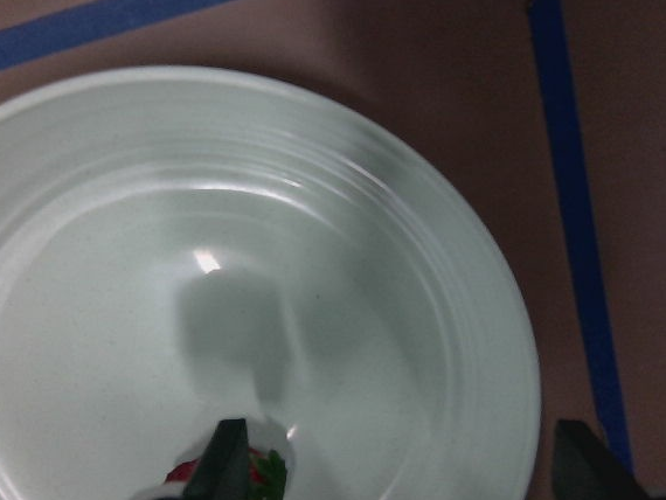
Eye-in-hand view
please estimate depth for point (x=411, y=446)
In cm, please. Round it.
18 cm
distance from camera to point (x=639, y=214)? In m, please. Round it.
0.17 m
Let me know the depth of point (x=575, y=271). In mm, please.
174 mm
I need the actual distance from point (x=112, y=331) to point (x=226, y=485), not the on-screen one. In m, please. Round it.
0.07 m
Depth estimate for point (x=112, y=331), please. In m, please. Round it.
0.17 m
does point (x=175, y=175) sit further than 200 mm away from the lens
no
